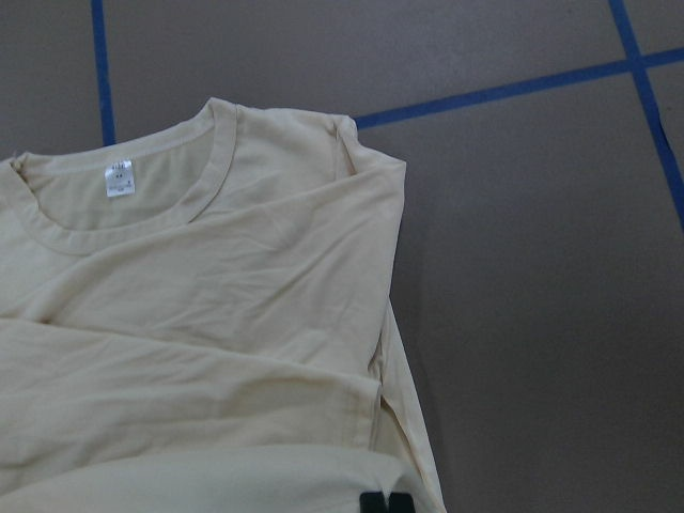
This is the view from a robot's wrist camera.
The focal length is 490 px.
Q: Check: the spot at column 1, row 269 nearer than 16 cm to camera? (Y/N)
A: N
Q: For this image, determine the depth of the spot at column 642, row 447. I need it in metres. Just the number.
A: 0.300
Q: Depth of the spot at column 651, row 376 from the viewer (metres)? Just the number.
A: 0.307
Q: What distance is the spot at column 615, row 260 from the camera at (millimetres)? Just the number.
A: 324
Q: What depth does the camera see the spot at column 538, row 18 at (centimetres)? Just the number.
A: 36.3
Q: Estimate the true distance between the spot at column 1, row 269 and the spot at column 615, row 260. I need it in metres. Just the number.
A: 0.439
